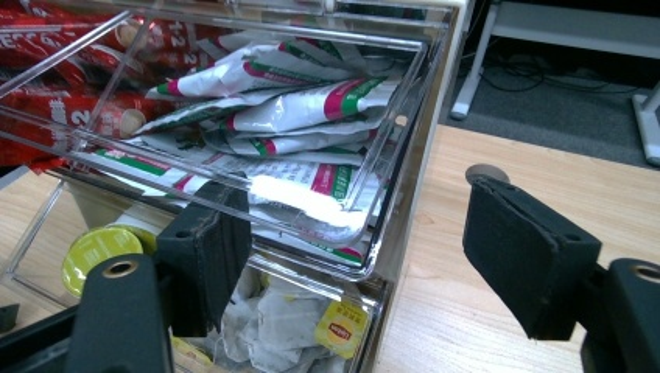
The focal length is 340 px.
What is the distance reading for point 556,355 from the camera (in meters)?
0.26

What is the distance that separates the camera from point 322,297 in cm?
22.8

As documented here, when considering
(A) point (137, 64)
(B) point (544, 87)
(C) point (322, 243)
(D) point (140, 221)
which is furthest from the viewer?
(B) point (544, 87)

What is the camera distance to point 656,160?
1.26 meters

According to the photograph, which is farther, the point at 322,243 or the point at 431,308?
the point at 431,308

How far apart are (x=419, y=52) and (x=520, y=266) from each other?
81 mm

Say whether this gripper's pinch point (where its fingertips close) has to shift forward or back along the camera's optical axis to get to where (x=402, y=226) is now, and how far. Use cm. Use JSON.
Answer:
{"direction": "forward", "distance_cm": 4.7}

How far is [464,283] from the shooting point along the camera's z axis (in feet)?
1.01

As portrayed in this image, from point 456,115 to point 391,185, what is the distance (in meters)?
1.54

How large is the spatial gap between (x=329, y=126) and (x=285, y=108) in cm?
2.0

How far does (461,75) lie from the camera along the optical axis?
1762 millimetres

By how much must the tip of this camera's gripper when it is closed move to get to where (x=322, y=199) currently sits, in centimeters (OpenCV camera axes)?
(-1.1, -0.2, 0.2)

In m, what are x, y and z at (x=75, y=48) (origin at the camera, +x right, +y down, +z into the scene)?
(-0.111, -0.060, 0.146)

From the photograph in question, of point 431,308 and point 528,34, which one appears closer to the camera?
point 431,308

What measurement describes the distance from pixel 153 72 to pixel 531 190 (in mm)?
388

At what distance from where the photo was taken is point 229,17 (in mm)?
151

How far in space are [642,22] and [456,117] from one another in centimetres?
77.6

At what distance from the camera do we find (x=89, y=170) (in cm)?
13.8

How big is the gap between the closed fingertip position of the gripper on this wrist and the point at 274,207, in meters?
0.03

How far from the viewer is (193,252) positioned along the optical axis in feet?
0.22

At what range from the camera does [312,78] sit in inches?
5.95

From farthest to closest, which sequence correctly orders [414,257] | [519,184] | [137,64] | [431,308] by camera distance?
[519,184], [414,257], [431,308], [137,64]

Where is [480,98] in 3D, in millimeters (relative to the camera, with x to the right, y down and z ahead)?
(725, -422, 1621)

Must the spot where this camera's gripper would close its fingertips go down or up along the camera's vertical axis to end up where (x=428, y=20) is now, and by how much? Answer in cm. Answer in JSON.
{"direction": "up", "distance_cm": 6.4}

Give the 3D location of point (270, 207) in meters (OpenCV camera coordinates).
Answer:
(-0.021, 0.007, 0.119)

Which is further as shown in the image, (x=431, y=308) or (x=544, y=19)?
(x=544, y=19)

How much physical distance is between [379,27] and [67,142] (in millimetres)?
132
